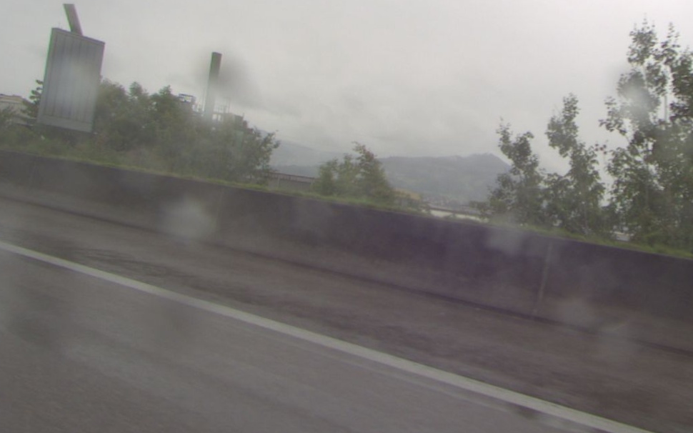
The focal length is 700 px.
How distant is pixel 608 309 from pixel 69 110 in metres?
15.4

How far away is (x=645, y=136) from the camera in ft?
50.0

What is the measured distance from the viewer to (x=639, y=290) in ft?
28.6

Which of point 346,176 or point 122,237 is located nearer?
point 122,237

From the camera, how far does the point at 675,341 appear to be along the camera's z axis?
27.0ft

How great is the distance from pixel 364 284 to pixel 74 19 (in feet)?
42.1

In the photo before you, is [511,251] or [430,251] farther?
[430,251]

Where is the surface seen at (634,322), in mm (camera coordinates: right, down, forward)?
(3723, 1341, 8699)

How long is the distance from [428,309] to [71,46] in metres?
14.0

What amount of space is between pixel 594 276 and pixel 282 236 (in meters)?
5.91

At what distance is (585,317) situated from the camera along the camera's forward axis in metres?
9.06

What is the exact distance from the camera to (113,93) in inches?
1306

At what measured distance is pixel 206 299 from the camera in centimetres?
830

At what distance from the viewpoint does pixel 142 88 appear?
1404 inches

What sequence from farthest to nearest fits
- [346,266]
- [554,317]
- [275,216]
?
[275,216] → [346,266] → [554,317]

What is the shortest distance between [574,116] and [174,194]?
9334 millimetres

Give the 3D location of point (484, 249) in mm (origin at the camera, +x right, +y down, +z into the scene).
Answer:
(2069, 468, 10366)

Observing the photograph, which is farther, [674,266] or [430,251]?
[430,251]

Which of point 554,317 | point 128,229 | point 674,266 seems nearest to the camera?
point 674,266

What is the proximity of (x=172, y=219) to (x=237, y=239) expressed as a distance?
2.09m

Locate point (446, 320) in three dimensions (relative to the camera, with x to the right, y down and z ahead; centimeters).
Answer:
(124, 123, 864)

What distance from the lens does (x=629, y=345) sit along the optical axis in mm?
8330

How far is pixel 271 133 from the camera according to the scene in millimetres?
25109
